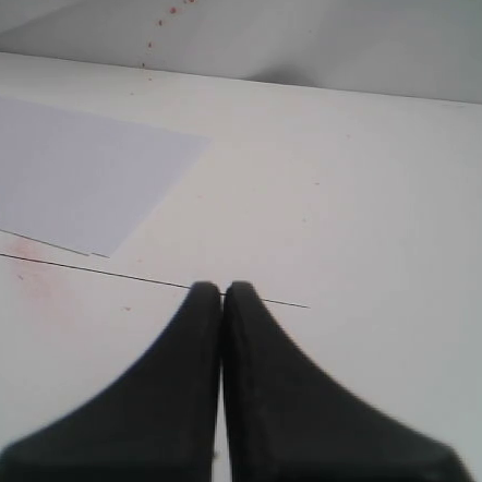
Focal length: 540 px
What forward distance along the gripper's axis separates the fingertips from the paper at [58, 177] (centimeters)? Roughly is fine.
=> 37 centimeters forward.
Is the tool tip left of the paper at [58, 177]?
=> No
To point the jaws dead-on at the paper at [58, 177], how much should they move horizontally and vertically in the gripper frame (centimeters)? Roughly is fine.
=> 14 centimeters left; 8 centimeters down.
